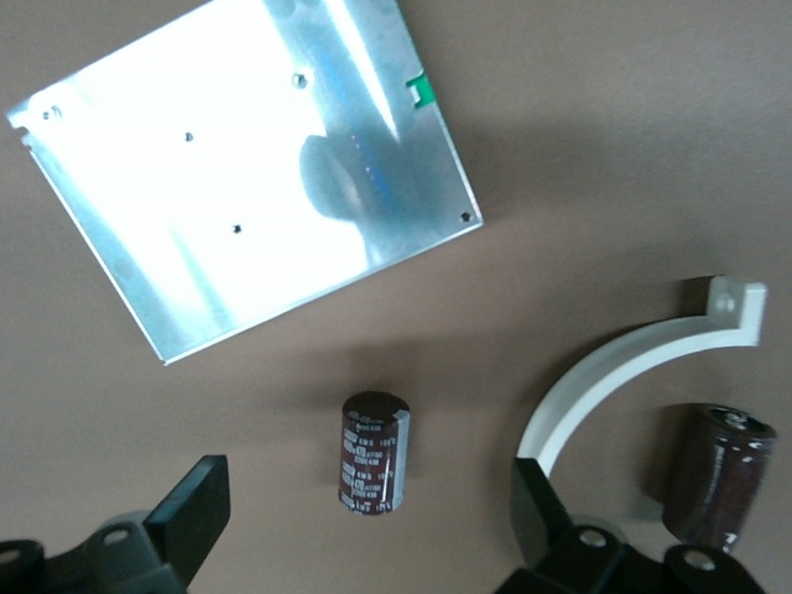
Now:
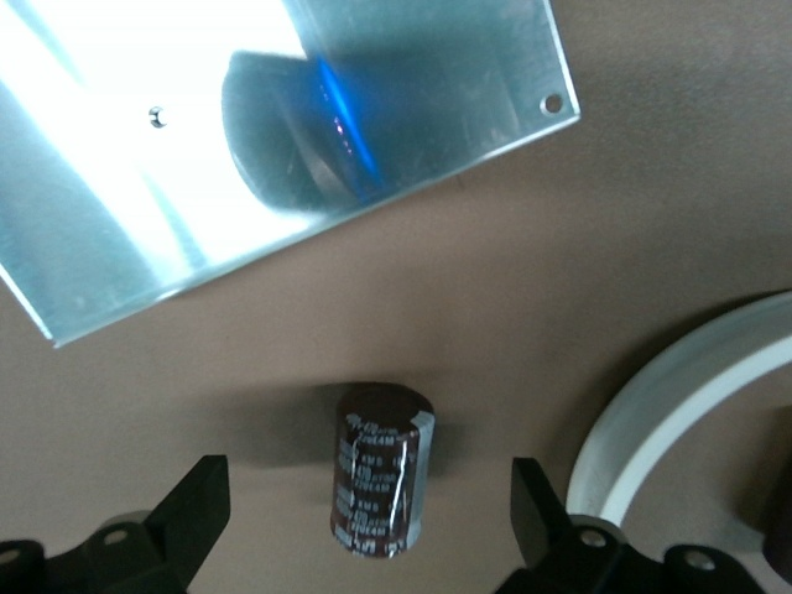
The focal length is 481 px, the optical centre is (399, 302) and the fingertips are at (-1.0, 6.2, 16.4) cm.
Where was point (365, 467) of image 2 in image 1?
[361, 447]
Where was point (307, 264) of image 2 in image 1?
[321, 309]
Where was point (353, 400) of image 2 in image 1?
[353, 403]
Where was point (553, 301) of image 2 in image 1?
[492, 332]
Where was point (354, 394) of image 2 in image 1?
[353, 399]
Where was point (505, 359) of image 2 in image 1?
[461, 372]
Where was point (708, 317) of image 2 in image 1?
[603, 342]
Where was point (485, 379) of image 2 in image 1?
[448, 387]
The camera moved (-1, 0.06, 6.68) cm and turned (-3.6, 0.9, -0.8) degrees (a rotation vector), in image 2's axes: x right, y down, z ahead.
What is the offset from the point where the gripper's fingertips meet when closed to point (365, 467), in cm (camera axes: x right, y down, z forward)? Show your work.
Same point in image 1: (361, 447)
Lens distortion: small
Corrected for the turn = (361, 447) rotated by (3.6, -0.9, 0.8) degrees = (352, 414)
Disparity in y = 414 - 467 = -53 px
Pixels from centre = 414 - 302 = 112 px
Depth = (focal length * move down - pixels from centre * move ahead) / disparity = (481 * 0.06 - 112 * 6.68) / (-53) = (28.86 - 748.16) / (-53) = -719.3 / (-53) = 13.6 cm
Right of the camera = (x - centre x) * depth / focal length = (365 - 399) * 13.6 / 481 = -1.0 cm
Down from the camera = (y - centre y) * depth / focal length = (467 - 302) * 13.6 / 481 = 4.7 cm
From the fingertips = (right, down, depth) - fingertips = (-1.0, 4.7, 13.6) - (-1.0, 6.2, 16.4) = (0.0, -1.5, -2.8) cm
Between the fingers? maybe
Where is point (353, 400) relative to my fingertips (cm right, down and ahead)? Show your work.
Same point in image 1: (353, 403)
Lens distortion: small
Corrected for the turn = (353, 403) rotated by (3.6, -0.9, 0.8) degrees = (345, 371)
Disparity in y = 371 - 400 = -29 px
Pixels from centre = 371 - 302 = 69 px
Depth = (focal length * move down - pixels from centre * move ahead) / disparity = (481 * 0.06 - 69 * 6.68) / (-29) = (28.86 - 460.92) / (-29) = -432.06 / (-29) = 14.9 cm
Right of the camera = (x - centre x) * depth / focal length = (353 - 399) * 14.9 / 481 = -1.4 cm
Down from the camera = (y - centre y) * depth / focal length = (400 - 302) * 14.9 / 481 = 3.0 cm
From the fingertips = (right, down, depth) - fingertips = (-1.4, 3.0, 14.9) - (-1.0, 6.2, 16.4) = (-0.4, -3.2, -1.5) cm
Between the fingers? no
